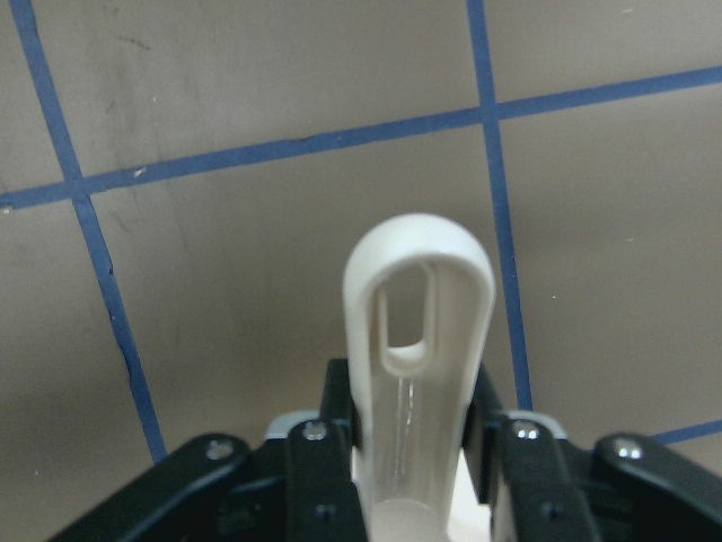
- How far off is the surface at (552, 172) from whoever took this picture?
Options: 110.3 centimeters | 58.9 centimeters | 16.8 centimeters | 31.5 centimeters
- 31.5 centimeters
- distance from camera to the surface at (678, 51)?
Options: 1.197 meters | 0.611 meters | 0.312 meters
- 0.312 meters
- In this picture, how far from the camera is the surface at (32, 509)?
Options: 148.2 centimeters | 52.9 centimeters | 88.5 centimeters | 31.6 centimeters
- 31.6 centimeters
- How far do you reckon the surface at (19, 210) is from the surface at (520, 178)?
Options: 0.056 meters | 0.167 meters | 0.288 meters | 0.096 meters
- 0.288 meters
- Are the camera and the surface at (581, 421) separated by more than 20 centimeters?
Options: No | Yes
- Yes
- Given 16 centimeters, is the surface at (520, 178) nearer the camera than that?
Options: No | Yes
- No
